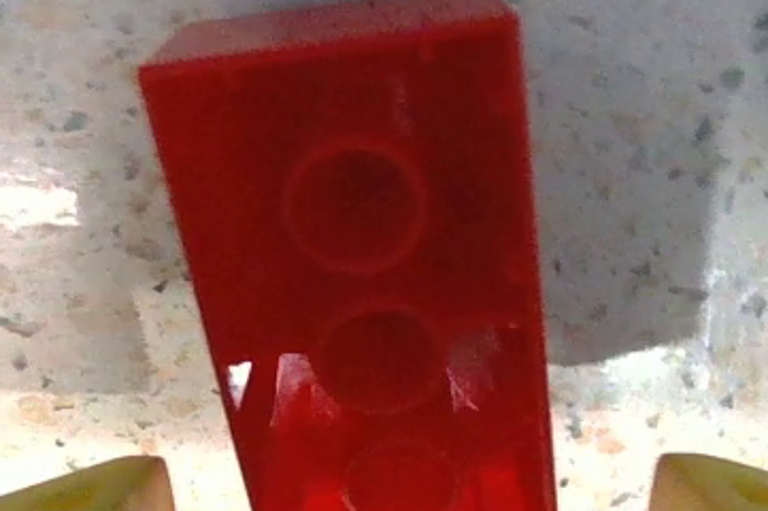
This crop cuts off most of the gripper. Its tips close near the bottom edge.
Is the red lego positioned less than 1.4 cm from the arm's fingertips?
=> no
